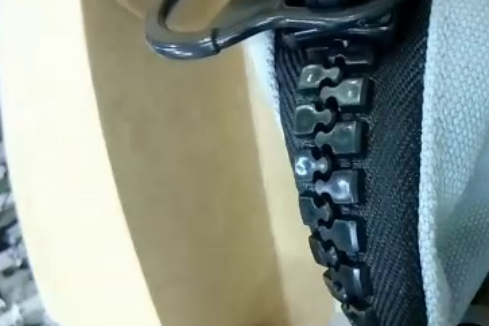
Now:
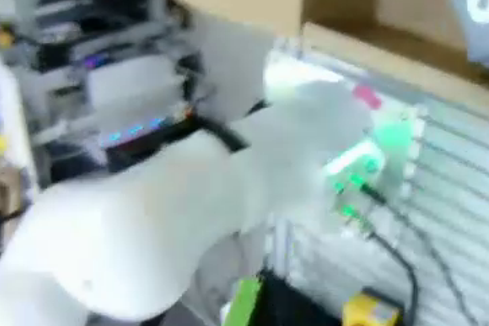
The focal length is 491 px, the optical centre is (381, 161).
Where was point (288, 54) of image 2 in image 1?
hidden
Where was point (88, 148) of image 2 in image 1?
[48, 322]
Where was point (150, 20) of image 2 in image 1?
hidden
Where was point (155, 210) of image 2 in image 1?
out of view
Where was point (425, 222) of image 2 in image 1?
out of view
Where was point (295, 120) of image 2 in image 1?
out of view
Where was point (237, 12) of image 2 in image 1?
out of view
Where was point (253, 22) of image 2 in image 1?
out of view
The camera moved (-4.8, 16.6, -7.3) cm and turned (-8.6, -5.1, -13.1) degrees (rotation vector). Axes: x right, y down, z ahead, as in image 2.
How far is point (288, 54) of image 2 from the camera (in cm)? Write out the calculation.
In image 1: hidden, so can't triangulate
Depth ≈ 63.3 cm
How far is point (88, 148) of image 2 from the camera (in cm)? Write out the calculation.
In image 1: (48, 322)
Lens distortion: too large to triangulate
Depth ≈ 203.8 cm
